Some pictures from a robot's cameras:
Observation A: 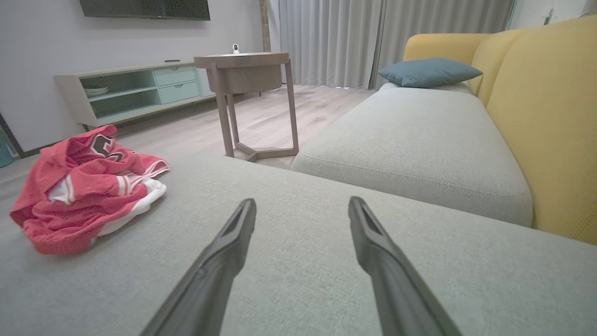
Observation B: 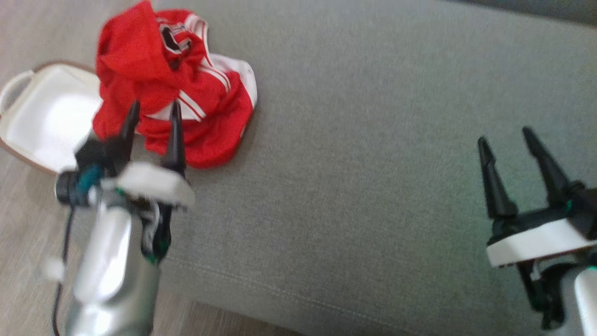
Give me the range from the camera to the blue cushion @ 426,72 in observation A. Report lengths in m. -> Around 1.361 m
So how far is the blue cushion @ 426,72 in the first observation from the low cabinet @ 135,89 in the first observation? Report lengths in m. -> Around 2.224 m
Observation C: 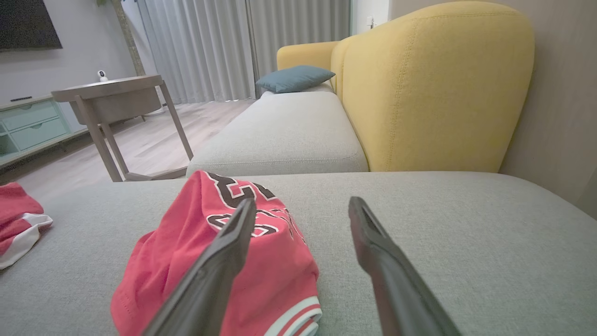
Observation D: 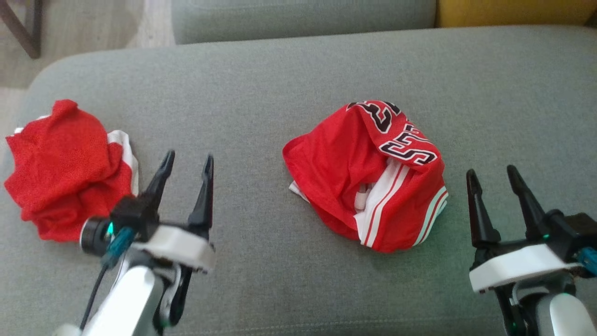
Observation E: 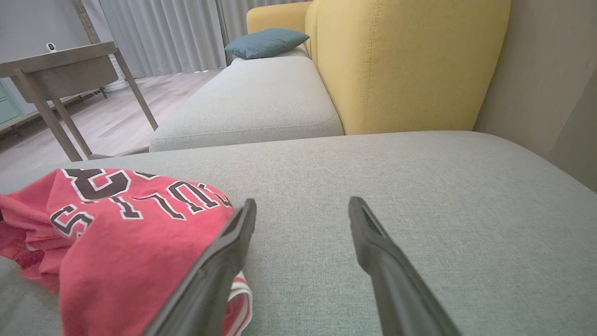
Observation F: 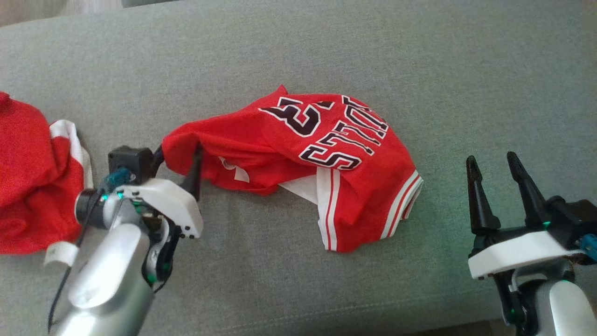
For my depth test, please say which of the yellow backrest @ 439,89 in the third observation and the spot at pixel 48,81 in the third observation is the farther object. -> The spot at pixel 48,81 in the third observation
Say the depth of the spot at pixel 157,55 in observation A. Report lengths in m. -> Around 2.220 m
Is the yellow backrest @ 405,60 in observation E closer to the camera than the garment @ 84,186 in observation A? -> No
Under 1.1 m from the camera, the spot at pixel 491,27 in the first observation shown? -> No
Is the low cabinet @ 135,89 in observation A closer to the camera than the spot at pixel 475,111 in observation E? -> No
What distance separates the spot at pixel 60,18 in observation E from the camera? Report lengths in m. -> Around 2.307 m
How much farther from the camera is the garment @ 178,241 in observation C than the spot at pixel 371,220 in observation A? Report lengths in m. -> 0.133 m
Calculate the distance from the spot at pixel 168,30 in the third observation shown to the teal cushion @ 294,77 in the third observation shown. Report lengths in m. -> Around 2.953 m
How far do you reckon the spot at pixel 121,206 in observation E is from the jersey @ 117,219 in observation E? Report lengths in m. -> Around 0.019 m
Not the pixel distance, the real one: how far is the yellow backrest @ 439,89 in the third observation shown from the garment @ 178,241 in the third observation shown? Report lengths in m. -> Around 0.550 m
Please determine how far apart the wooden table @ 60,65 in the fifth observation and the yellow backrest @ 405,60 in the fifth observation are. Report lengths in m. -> Around 1.156 m
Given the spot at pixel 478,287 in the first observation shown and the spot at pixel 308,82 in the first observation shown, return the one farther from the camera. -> The spot at pixel 308,82 in the first observation shown
